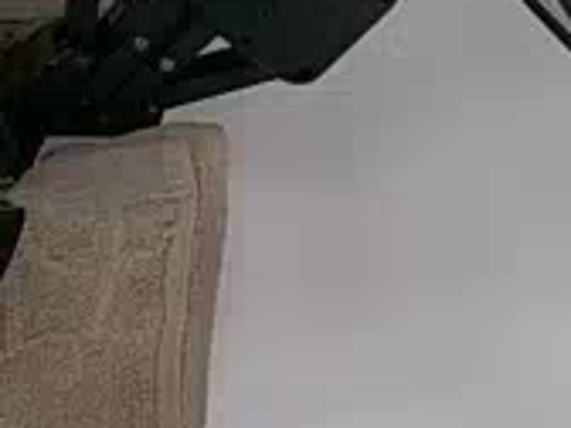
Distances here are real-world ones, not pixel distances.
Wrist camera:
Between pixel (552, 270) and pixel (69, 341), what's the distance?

About 31.6 centimeters

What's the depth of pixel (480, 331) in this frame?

About 43.8 centimeters

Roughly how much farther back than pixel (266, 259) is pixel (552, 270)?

About 11.6 centimeters

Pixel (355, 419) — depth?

About 39.2 centimeters

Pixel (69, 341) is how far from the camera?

About 27.3 centimeters

